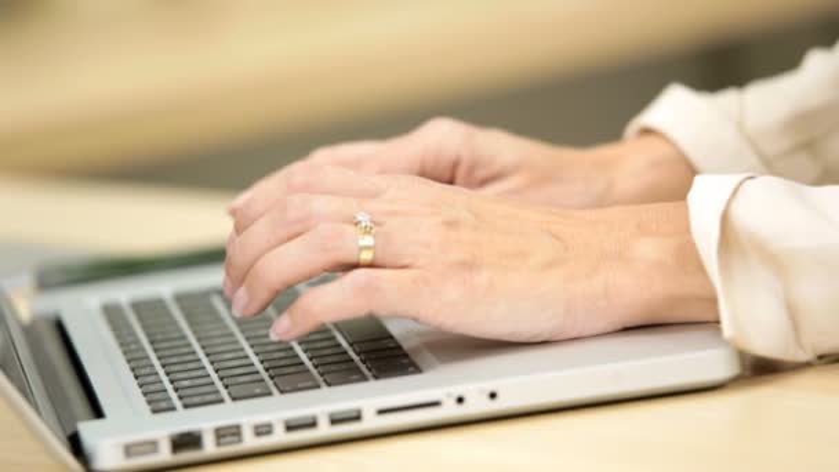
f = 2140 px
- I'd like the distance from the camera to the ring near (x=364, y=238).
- About 80.3cm.
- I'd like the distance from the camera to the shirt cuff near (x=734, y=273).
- About 78.4cm.
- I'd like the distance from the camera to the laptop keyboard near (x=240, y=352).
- About 83.1cm.
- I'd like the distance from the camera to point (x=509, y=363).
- About 77.5cm.
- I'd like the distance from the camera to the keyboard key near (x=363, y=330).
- About 83.6cm.
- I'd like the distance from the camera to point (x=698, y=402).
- About 76.6cm.
